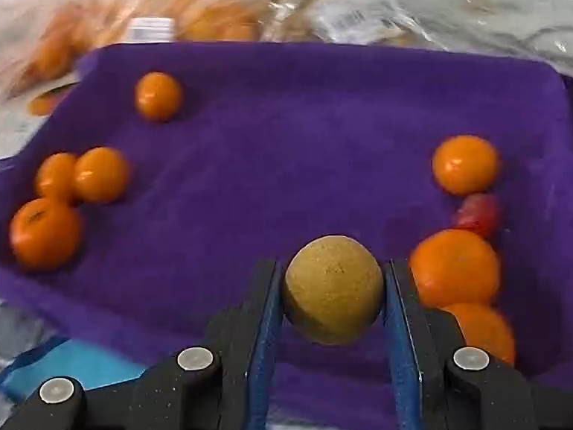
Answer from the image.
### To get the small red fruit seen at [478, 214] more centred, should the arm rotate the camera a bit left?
no

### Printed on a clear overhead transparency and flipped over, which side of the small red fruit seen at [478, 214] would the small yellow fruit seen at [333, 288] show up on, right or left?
right

